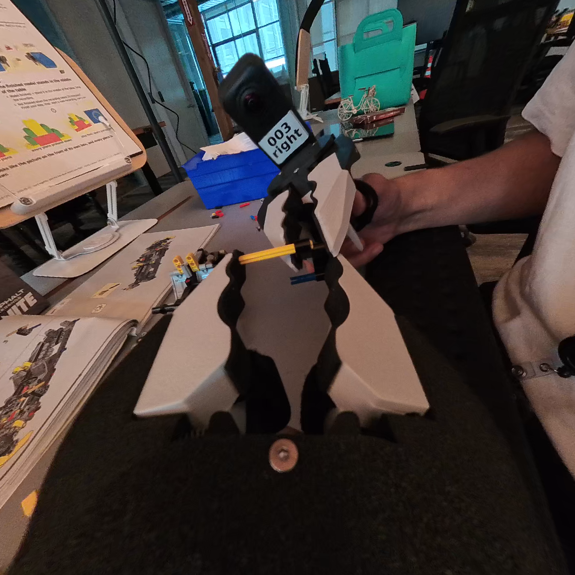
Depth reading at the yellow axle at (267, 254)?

around 5.0 inches

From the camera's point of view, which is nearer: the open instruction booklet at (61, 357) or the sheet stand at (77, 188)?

the open instruction booklet

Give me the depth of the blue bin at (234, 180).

around 20.6 inches

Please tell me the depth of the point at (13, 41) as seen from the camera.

around 15.5 inches

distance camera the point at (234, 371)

around 2.8 inches

